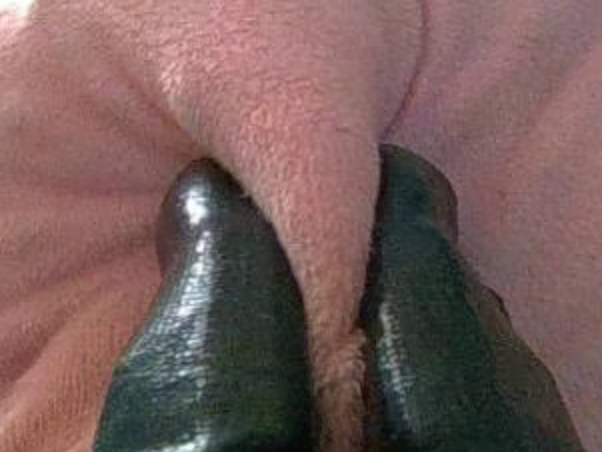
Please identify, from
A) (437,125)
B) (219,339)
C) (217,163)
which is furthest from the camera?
(437,125)

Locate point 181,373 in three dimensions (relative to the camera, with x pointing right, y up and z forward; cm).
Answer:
(-0.9, -1.1, 6.1)

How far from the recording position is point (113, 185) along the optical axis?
4.33 inches

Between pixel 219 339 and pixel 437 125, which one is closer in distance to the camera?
pixel 219 339

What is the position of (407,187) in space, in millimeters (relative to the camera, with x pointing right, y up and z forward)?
(10, 4, 80)

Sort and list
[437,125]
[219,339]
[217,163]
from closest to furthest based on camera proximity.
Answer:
[219,339]
[217,163]
[437,125]

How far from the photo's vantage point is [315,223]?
0.228ft

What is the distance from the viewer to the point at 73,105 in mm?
107

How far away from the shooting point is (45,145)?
0.111 meters

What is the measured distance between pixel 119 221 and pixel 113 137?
0.012 m

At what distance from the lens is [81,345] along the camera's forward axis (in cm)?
10.7

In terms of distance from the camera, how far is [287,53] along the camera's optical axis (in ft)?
0.269

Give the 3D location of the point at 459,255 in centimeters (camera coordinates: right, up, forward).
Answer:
(1.4, -0.2, 7.4)

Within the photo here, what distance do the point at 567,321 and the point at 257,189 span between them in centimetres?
4.4

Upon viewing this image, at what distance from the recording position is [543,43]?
116mm

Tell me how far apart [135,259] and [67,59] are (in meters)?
0.029

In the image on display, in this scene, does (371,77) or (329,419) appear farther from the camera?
(371,77)

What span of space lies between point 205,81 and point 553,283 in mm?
49

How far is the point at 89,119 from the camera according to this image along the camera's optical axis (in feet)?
0.350

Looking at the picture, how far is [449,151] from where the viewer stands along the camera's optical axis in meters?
0.108

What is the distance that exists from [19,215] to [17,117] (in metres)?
0.014

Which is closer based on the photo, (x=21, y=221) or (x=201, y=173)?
(x=201, y=173)

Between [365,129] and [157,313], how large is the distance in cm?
2.7
